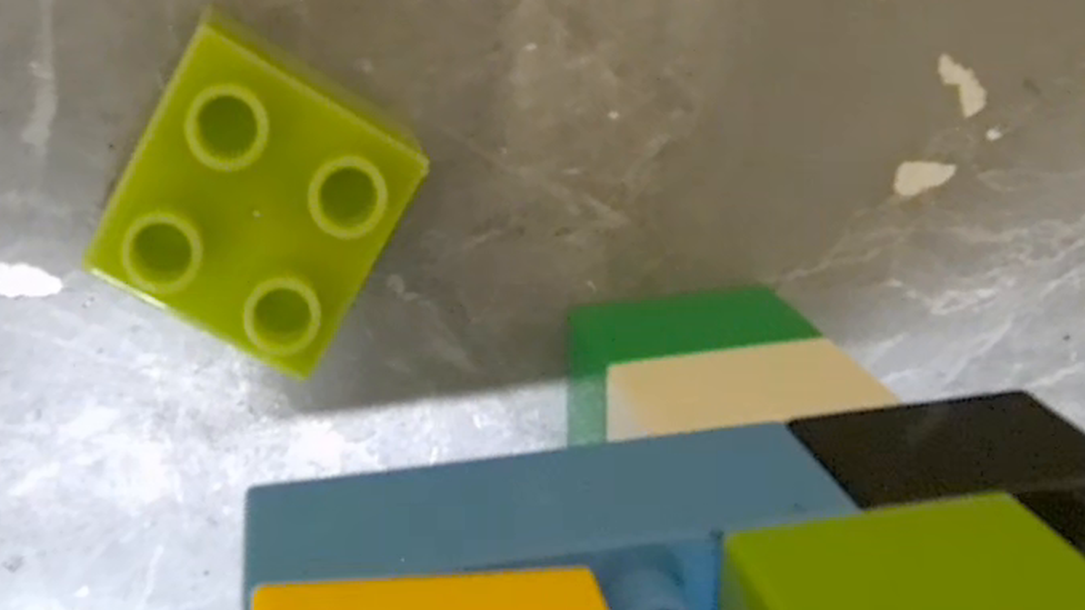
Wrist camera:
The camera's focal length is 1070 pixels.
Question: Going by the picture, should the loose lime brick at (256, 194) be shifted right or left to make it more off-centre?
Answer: Left.

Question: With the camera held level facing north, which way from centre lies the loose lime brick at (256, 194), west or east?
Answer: West.

